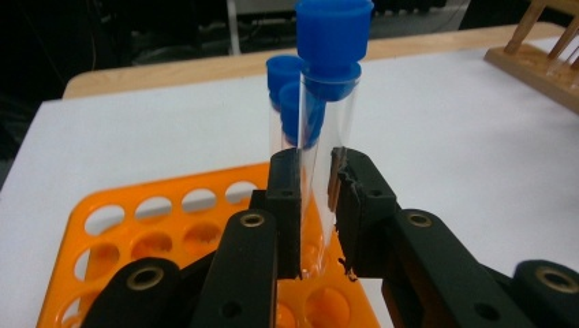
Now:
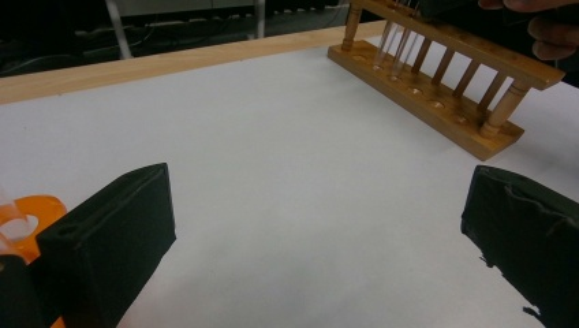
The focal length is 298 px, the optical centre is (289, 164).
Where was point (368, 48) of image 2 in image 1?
[533, 52]
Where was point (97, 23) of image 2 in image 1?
[212, 19]
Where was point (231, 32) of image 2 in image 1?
hidden
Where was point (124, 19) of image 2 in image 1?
[238, 16]
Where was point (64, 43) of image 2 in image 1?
[188, 36]
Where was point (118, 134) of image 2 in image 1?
hidden
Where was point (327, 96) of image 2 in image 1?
[493, 100]
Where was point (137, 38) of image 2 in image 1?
[244, 34]
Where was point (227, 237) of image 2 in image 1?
hidden
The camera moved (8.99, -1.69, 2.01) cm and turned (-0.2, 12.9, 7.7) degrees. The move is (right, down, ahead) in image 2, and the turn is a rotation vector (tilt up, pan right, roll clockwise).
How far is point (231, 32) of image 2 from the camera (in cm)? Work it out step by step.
In image 1: hidden, so can't triangulate
Depth ≈ 197.2 cm
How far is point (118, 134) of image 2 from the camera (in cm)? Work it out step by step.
In image 1: hidden, so can't triangulate
Depth ≈ 26.2 cm
